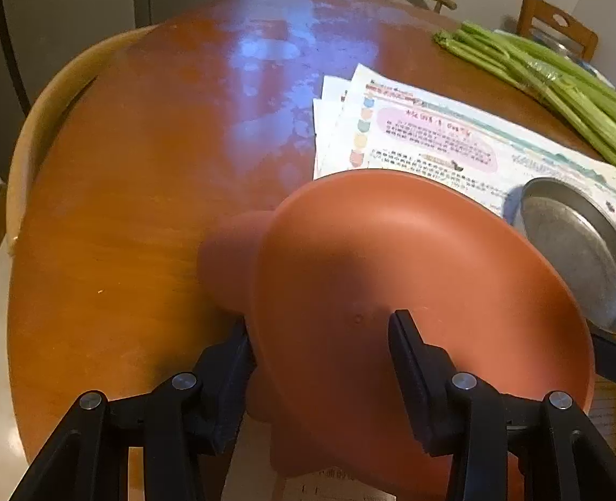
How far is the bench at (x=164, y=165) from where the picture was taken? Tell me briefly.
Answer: The z-distance from the camera to the bench at (x=164, y=165) is 0.188 metres.
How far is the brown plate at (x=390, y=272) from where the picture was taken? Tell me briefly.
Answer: The z-distance from the camera to the brown plate at (x=390, y=272) is 0.147 metres.
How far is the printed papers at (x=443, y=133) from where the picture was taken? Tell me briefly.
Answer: The z-distance from the camera to the printed papers at (x=443, y=133) is 0.244 metres.
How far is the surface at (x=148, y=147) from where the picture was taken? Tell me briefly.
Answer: The z-distance from the camera to the surface at (x=148, y=147) is 0.195 metres.
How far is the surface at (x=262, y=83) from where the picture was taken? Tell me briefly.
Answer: The z-distance from the camera to the surface at (x=262, y=83) is 0.251 metres.
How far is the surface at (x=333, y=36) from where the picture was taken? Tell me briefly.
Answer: The z-distance from the camera to the surface at (x=333, y=36) is 0.335 metres.
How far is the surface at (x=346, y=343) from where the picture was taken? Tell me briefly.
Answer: The distance from the camera to the surface at (x=346, y=343) is 0.125 metres.
